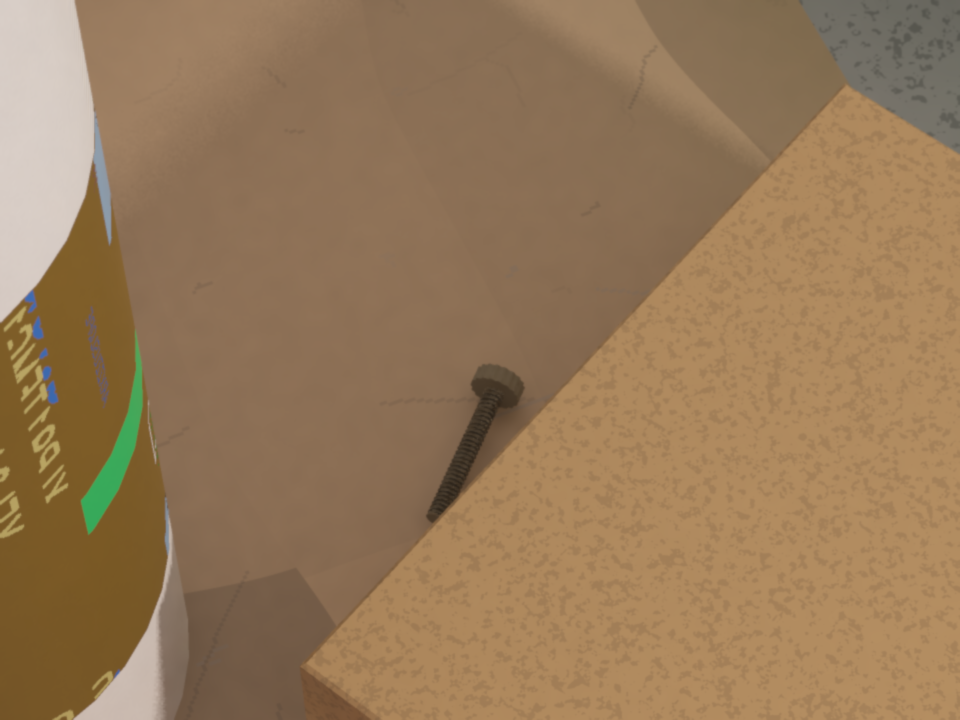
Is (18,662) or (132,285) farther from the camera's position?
(132,285)

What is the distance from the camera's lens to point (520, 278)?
24.82 inches

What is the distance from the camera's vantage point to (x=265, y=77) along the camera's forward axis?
657 mm

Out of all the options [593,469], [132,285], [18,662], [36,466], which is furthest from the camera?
[132,285]

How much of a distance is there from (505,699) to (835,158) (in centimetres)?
12.1

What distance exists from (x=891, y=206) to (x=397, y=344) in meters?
0.10

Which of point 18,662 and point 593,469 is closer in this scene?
point 18,662

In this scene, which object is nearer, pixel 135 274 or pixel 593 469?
pixel 593 469

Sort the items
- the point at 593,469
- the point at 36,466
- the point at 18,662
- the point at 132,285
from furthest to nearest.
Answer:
the point at 132,285, the point at 593,469, the point at 18,662, the point at 36,466

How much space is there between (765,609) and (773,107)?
14.8 cm

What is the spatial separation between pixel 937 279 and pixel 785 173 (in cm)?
3.4

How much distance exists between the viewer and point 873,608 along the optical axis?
1.753ft

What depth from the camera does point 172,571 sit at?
1.838 feet

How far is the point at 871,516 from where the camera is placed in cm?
54.3

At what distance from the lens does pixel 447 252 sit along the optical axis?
634 mm

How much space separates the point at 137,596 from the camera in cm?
53.5

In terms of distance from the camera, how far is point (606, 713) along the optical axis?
0.53 meters

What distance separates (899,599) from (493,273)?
129 mm

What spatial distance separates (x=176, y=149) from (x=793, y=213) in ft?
0.45

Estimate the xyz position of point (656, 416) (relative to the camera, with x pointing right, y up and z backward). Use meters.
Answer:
(0.030, -0.010, -0.554)

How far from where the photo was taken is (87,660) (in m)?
0.53

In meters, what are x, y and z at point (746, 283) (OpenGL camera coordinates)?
(0.046, 0.013, -0.568)

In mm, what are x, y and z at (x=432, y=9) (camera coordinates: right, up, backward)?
(-10, 71, -665)
